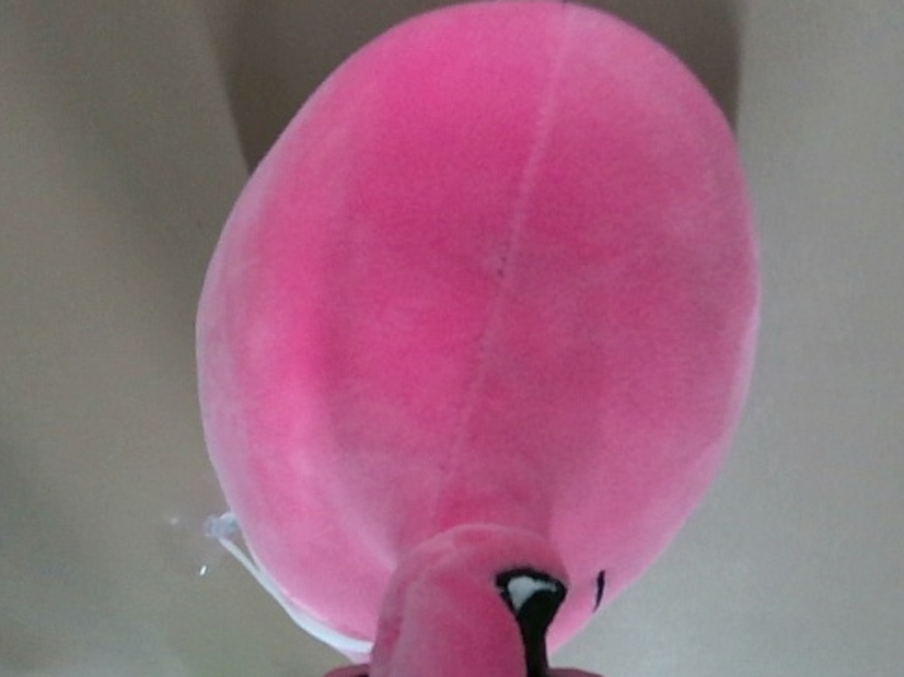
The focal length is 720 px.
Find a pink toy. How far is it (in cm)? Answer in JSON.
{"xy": [476, 312], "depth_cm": 12.1}
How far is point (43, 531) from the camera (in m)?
0.413
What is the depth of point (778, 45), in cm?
18.5
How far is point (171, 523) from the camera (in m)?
0.387
